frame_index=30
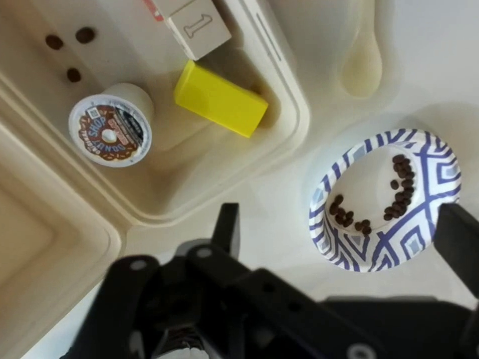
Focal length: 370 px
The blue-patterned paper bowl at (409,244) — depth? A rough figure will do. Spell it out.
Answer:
three hundred sixty-six millimetres
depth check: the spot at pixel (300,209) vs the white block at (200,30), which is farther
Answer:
the spot at pixel (300,209)
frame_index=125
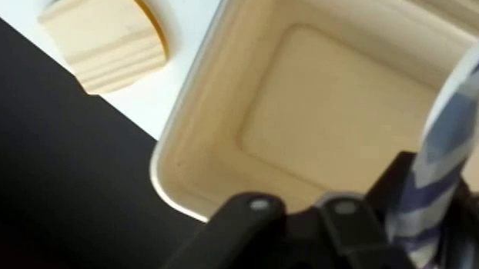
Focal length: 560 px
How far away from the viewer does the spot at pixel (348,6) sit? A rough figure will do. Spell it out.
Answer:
two hundred eighty-five millimetres
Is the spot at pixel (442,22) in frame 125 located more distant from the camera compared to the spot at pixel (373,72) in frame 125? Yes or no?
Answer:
no
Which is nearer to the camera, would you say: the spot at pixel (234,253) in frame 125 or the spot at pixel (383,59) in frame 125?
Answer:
the spot at pixel (234,253) in frame 125
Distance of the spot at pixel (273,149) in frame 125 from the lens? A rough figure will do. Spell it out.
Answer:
three hundred thirteen millimetres
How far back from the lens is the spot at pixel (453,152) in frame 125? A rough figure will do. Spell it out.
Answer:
one hundred twenty millimetres
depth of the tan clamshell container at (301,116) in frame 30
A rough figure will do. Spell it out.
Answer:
two hundred seventy-two millimetres
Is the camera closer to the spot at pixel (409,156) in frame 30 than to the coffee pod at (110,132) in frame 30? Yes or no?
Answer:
no
